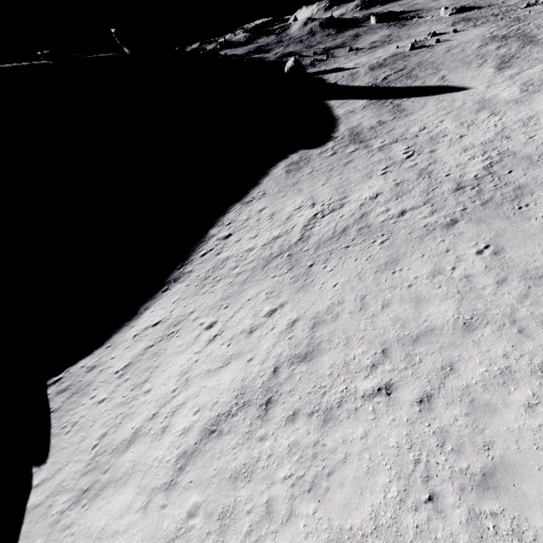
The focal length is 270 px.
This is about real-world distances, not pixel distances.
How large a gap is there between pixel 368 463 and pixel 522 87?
117 feet

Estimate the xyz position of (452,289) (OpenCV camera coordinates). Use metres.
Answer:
(7.14, 0.72, 10.70)

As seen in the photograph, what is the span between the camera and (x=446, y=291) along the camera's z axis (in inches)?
422

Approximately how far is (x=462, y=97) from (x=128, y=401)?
3995 centimetres

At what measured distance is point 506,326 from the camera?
8.90 m

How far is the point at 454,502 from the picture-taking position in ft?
20.4

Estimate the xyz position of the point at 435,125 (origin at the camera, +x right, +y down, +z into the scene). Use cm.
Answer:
(1559, -1390, 2578)

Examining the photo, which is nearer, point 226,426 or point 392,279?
point 226,426

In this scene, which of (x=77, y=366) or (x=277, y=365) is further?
(x=77, y=366)

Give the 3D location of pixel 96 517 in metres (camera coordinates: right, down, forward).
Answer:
(-5.76, 8.08, 8.93)

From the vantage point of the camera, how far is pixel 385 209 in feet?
55.3

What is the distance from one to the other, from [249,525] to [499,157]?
23.2 m

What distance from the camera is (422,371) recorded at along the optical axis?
8727 millimetres

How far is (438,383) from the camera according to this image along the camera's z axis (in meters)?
8.28

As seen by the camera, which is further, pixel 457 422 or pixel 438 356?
pixel 438 356

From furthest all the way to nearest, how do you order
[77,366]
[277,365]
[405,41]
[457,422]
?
[405,41] → [77,366] → [277,365] → [457,422]

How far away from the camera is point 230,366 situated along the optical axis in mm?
11812

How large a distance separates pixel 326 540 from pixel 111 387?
11.5 meters

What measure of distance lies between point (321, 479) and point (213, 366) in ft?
20.8

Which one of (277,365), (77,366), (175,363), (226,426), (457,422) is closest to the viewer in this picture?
(457,422)

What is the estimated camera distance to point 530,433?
22.0 feet

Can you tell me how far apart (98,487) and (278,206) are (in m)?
19.1

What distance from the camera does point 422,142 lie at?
76.6 ft
